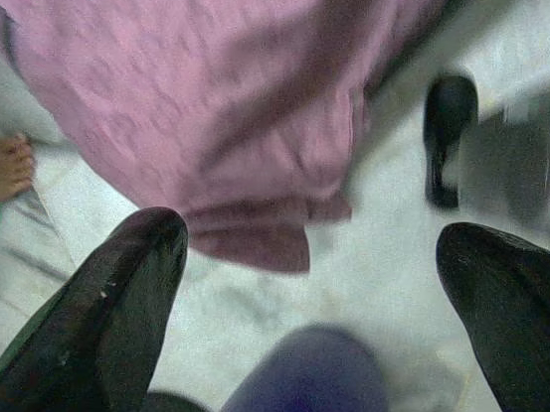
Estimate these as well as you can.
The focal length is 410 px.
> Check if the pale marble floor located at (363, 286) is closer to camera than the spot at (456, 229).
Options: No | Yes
No
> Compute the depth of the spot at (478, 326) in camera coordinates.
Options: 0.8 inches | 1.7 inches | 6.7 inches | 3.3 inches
3.3 inches
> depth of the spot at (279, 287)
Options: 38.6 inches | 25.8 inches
25.8 inches
